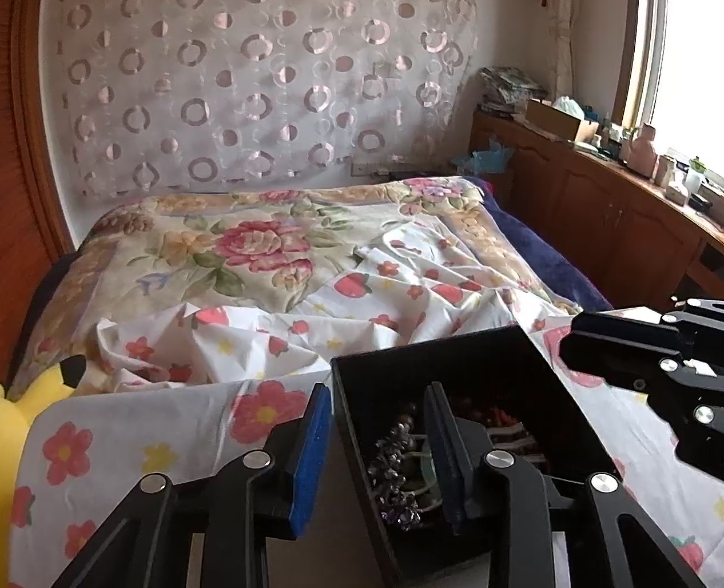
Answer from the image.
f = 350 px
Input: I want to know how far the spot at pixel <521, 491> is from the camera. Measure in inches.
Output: The camera is 2.5 in from the spot at pixel <521, 491>.
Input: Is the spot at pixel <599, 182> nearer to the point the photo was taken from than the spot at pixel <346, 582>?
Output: No.
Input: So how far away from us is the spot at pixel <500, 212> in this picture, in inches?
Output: 44.6 in from the camera.
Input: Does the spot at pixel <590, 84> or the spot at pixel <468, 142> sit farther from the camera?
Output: It's the spot at pixel <468, 142>.
